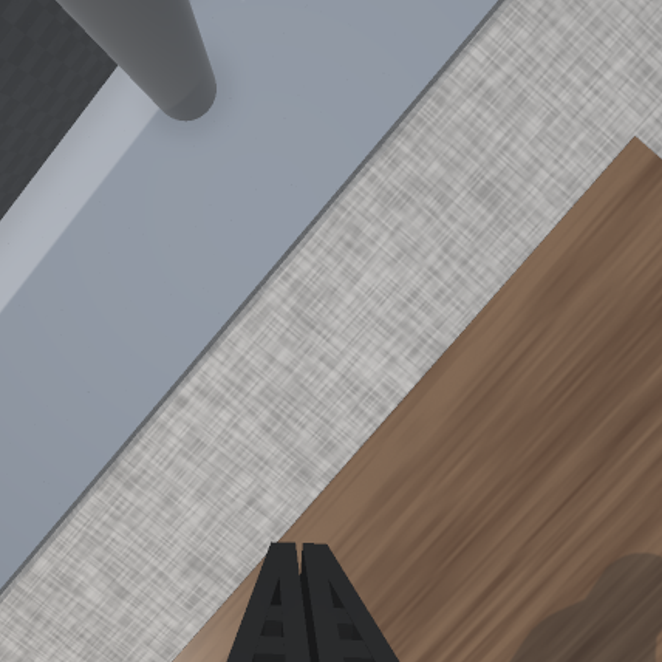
the spot at pixel <477, 262> lateral offset from jaws (millimetres; count left as positive): -73
the spot at pixel <477, 262> offset from fingertips along pointing direction (millimetres): 146
Aim at the spot at pixel <586, 252> image vertical direction: up
left or right from the gripper to the spot at pixel <398, 245>: right
the spot at pixel <586, 252> left-right offset from the fingertips (millimetres; use signs: + is left): -111
